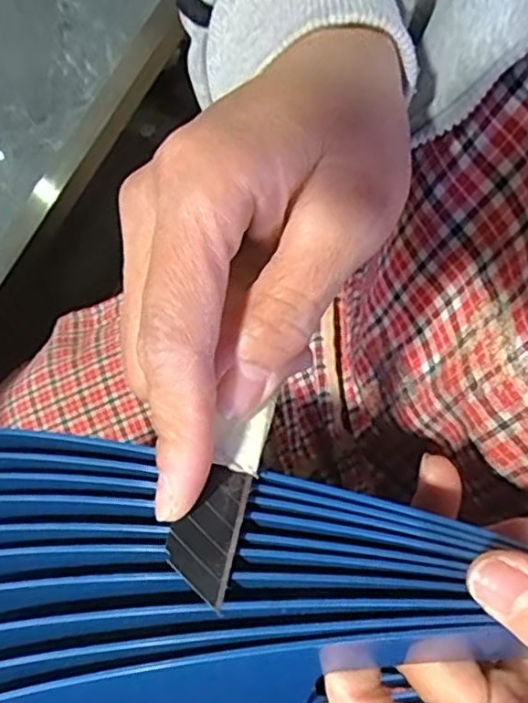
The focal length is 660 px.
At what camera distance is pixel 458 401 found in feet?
0.867

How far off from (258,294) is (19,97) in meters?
0.630

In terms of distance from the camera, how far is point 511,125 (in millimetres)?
235

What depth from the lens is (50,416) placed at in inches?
20.05

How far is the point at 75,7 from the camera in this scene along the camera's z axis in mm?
764

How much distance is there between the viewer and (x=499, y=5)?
0.740 ft

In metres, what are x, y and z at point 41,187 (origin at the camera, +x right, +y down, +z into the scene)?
(-0.223, -0.154, 0.654)

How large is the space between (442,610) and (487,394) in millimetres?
101

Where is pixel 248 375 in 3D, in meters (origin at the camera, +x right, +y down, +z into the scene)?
(-0.005, 0.008, 0.172)

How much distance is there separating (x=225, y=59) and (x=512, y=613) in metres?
0.213

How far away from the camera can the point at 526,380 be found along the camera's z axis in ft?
0.770

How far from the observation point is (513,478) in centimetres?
25.9

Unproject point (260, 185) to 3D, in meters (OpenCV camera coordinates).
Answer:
(-0.002, -0.036, 0.162)

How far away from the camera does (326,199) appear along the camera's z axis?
17.0 centimetres

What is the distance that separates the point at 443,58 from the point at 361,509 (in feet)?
0.513

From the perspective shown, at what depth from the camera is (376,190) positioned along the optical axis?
176 mm

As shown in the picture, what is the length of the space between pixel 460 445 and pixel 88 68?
2.008 feet

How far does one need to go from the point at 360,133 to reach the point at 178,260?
0.056 m
